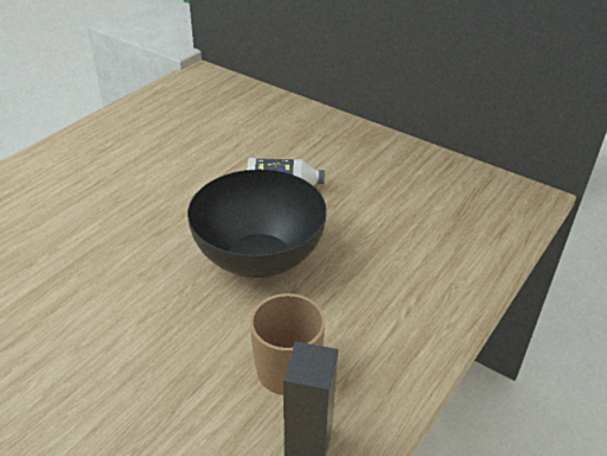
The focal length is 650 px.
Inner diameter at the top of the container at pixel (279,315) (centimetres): 10.0
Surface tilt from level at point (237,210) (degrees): 51
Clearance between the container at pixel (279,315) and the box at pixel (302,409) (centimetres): 3.8
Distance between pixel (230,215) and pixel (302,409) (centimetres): 51.7
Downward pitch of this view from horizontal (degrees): 40
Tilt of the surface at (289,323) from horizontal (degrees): 87
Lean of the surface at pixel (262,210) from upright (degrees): 41
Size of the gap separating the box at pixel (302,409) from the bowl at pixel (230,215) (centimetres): 23.5
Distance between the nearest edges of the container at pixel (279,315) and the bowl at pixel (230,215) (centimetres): 8.9
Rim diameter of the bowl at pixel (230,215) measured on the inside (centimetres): 23.9
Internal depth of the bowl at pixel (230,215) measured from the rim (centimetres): 10.7
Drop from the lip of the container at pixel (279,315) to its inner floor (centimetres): 10.7
